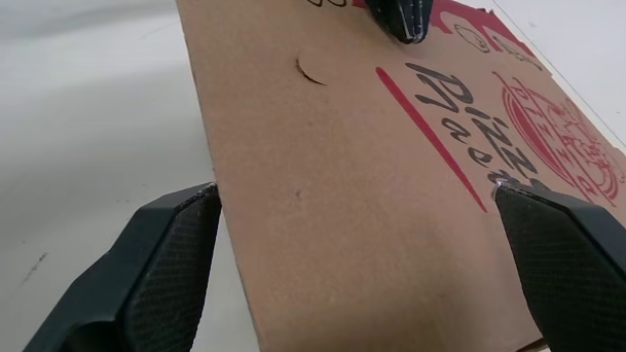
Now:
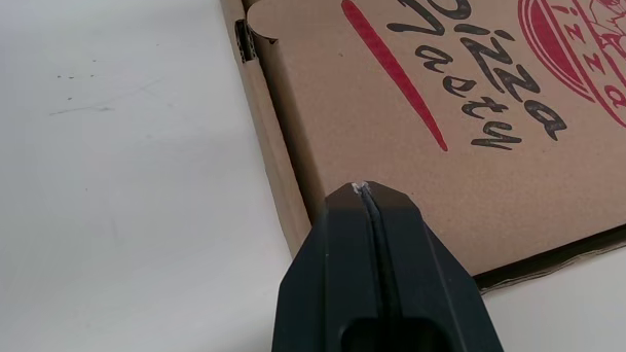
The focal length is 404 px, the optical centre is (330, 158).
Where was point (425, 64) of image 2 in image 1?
[451, 134]
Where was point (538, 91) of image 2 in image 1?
[536, 171]
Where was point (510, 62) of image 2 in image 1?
[510, 144]
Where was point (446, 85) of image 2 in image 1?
[471, 155]
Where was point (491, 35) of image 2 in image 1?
[492, 120]
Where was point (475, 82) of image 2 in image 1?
[491, 156]
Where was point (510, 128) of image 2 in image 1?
hidden
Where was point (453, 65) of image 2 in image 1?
[472, 139]
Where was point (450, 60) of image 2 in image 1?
[469, 134]
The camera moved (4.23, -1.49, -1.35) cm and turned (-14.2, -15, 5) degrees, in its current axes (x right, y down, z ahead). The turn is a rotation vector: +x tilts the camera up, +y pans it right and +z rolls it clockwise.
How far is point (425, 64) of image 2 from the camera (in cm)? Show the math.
Match in image 1: (451, 134)
Lens distortion: small
Without the rotation = (451, 134) rotated by (14.2, 15, -5) degrees = (583, 1)
Disparity in x = 583 - 425 = 158 px
Pixels from centre = 583 - 330 = 253 px
Depth = (focal length * move right - pixels from centre * move ahead) / disparity = (404 * 4.23 - 253 * (-1.35)) / 158 = (1708.92 - (-341.55)) / 158 = 2050.47 / 158 = 13.0 cm
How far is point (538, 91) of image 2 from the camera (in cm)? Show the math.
Match in image 1: (536, 171)
Lens distortion: small
Without the rotation = (536, 171) rotated by (14.2, 15, -5) degrees = (700, 33)
Disparity in x = 700 - 538 = 162 px
Pixels from centre = 700 - 330 = 370 px
Depth = (focal length * move right - pixels from centre * move ahead) / disparity = (404 * 4.23 - 370 * (-1.35)) / 162 = (1708.92 - (-499.5)) / 162 = 2208.42 / 162 = 13.6 cm
